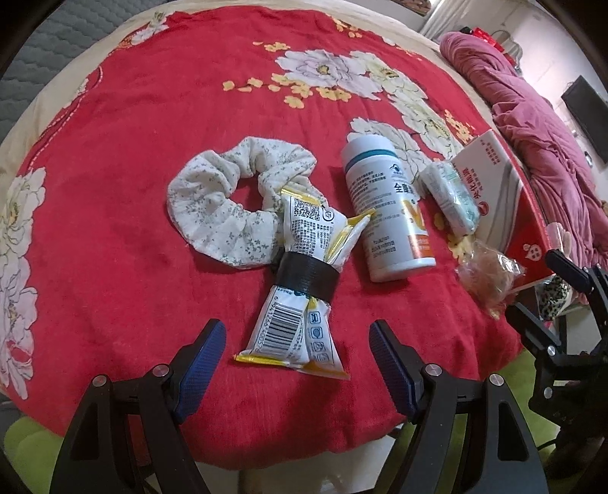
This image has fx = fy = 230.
Point to a pale tissue pack, then give the depth in centimetres. Answer in JSON.

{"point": [452, 198], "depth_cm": 17.6}

From the camera's point of view, is the white floral scrunchie more than 28 centimeters away? Answer in JSON.

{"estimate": false}

Find the distance between the red flowered blanket at (125, 182) and the camera. I need it in centimetres. Answer in JSON.

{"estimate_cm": 13.1}

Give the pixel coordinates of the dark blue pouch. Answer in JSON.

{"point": null}

For the log: distance between the point at (336, 256) and the point at (255, 391) in centimetres? Answer in JSON.

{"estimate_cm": 9.0}

Is a white bottle in the frame? Answer in JSON.

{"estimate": true}

In the actual world, the point at (159, 319) is how far from the point at (328, 100) in centimetres? Answer in JSON.

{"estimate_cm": 26.6}

